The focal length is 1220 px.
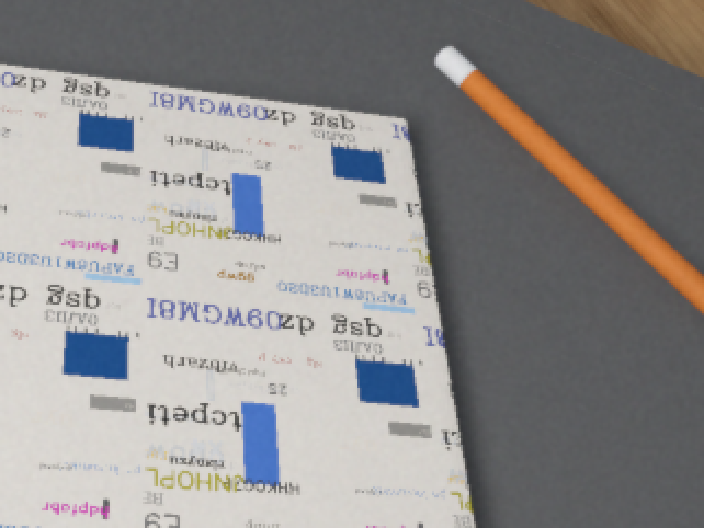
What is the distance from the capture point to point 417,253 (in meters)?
0.335

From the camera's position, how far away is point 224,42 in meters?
0.382

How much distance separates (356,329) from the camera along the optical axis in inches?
12.33

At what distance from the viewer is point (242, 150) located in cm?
33.9

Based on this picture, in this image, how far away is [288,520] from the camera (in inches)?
10.83

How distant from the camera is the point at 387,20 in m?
0.412
